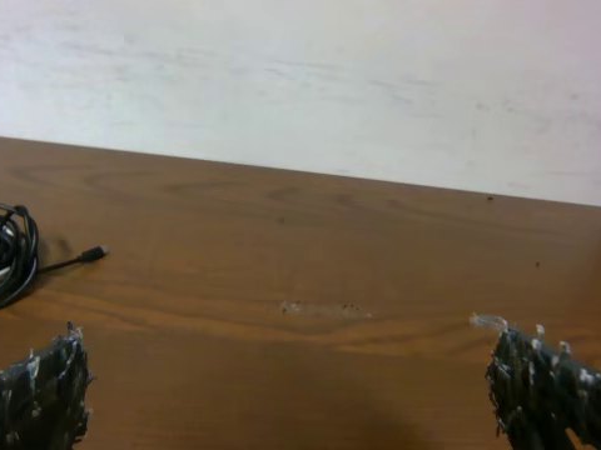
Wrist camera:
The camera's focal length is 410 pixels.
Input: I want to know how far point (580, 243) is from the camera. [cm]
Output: 55.4
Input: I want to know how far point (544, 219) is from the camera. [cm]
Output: 59.9
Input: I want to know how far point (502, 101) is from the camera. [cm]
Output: 57.3
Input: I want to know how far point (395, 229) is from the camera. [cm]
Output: 50.4
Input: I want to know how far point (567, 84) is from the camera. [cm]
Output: 56.7
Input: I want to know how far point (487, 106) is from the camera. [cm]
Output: 57.6
